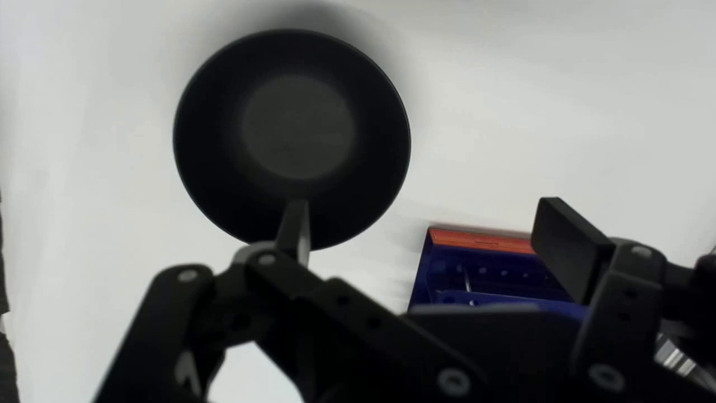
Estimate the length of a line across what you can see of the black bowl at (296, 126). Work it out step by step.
Actual size ~ 17.9 cm
Edges: (174, 124), (410, 152)
Size in pixels = sqrt((410 - 174)**2 + (152 - 124)**2) = 238 px
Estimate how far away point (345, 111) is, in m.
0.36
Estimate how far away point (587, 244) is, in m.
0.12
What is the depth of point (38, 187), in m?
0.39
